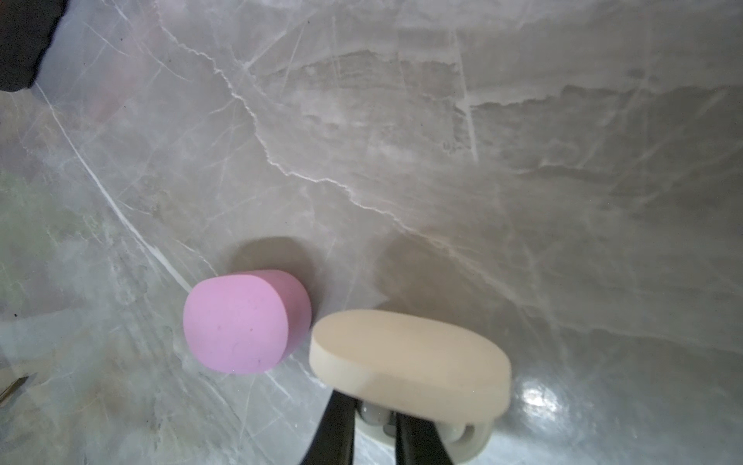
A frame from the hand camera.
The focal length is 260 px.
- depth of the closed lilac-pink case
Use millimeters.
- 110 mm
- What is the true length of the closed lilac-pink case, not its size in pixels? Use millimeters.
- 61 mm
